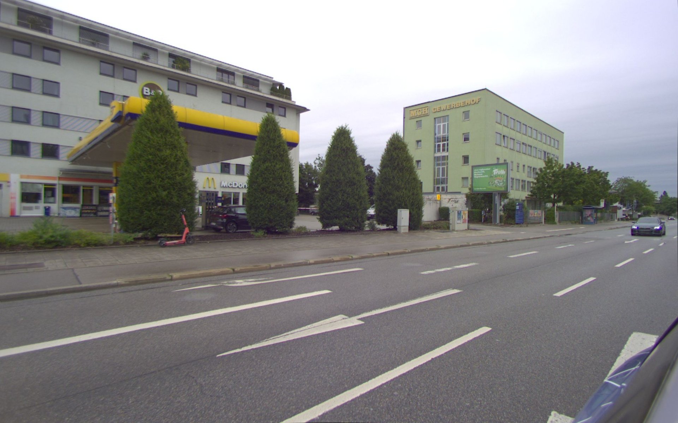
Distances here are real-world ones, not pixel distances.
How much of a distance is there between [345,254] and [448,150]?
49.1m

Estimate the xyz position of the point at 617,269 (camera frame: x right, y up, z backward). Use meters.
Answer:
(7.92, -1.66, -9.79)

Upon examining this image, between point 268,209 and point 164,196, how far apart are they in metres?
4.59

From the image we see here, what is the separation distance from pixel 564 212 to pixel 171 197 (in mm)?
48988

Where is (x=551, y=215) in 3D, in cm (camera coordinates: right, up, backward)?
(2751, -93, -4457)

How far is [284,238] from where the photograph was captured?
600 inches

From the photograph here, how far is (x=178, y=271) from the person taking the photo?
8123mm

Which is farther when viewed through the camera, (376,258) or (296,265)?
(376,258)

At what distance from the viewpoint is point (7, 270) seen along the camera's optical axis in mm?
7602

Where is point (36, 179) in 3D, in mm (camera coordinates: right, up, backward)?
(-25778, 2329, -30337)

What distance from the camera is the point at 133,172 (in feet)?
39.8

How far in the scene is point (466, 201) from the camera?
3975cm

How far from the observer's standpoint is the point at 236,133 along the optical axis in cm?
1735

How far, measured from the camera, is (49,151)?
34.0m

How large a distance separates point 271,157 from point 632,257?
14.4 meters

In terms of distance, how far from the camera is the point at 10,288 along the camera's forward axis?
20.3 feet

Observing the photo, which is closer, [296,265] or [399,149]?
[296,265]

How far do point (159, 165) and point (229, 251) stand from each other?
4.05m

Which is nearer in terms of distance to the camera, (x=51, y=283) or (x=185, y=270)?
(x=51, y=283)

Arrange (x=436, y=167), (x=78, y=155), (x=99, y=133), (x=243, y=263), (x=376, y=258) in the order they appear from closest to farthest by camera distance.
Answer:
1. (x=243, y=263)
2. (x=376, y=258)
3. (x=99, y=133)
4. (x=78, y=155)
5. (x=436, y=167)

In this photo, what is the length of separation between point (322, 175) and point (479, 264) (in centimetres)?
1120

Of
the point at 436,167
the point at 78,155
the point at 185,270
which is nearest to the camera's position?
the point at 185,270

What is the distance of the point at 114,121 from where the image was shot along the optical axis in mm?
15085
